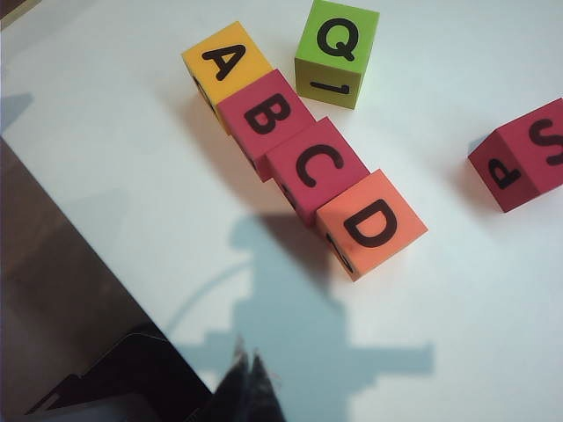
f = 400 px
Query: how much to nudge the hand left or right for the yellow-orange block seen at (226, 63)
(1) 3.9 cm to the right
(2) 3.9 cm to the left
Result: (2)
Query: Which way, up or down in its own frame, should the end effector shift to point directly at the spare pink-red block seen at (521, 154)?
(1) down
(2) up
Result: (1)
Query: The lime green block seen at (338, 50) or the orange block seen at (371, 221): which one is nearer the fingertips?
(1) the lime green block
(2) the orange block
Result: (2)
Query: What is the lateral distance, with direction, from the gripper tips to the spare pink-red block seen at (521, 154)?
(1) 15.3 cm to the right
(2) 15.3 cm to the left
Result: (1)
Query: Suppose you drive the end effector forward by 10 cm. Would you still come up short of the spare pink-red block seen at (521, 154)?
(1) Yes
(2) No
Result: (1)
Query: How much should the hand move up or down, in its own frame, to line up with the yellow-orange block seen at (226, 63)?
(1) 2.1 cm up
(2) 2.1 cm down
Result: (1)
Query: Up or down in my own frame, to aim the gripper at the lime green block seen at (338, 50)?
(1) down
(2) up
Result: (2)
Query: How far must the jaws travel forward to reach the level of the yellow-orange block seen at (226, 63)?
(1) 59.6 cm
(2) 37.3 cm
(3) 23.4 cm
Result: (3)
